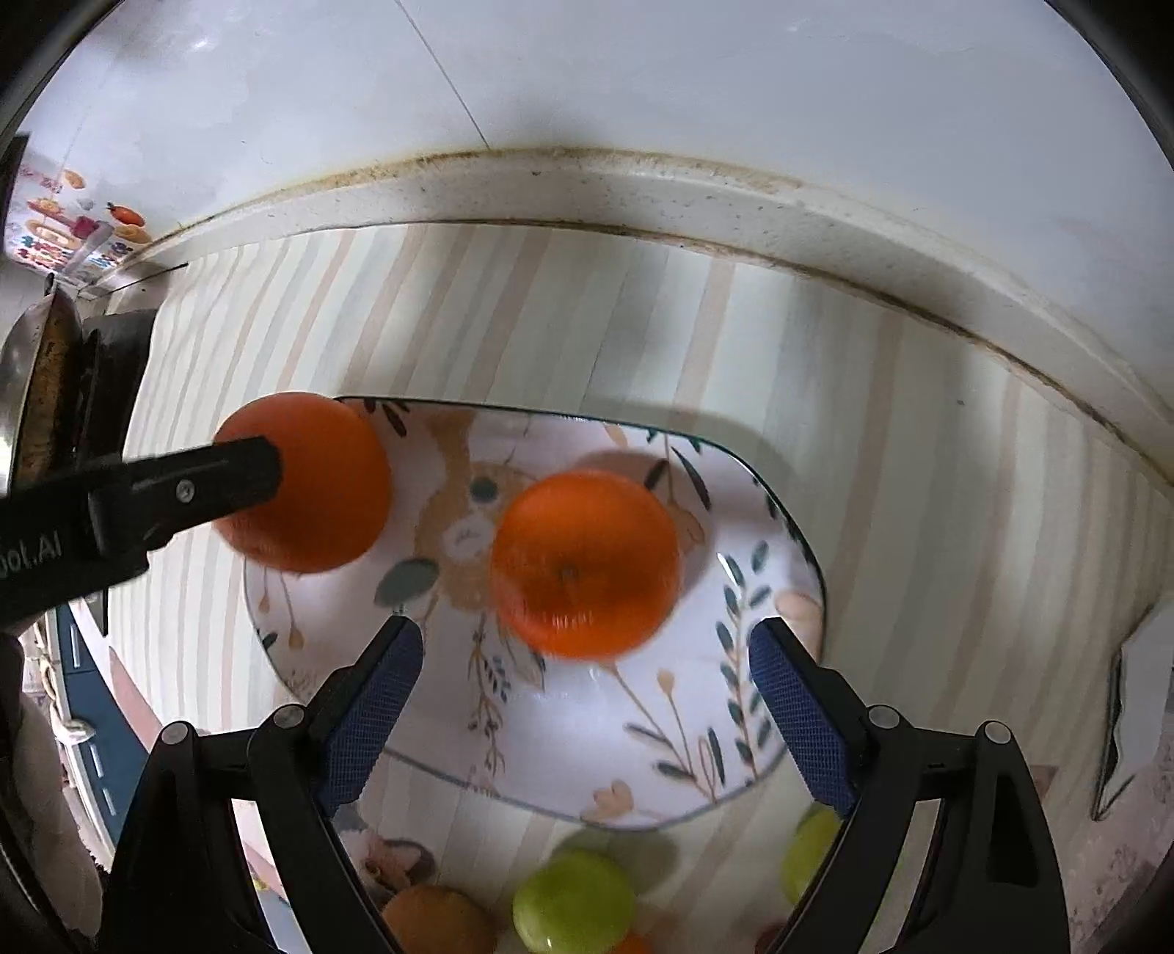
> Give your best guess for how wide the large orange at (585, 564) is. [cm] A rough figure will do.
About 6 cm.
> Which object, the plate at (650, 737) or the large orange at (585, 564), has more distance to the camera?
The plate.
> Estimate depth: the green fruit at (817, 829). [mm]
About 131 mm.
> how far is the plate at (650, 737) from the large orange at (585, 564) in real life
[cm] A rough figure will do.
About 9 cm.
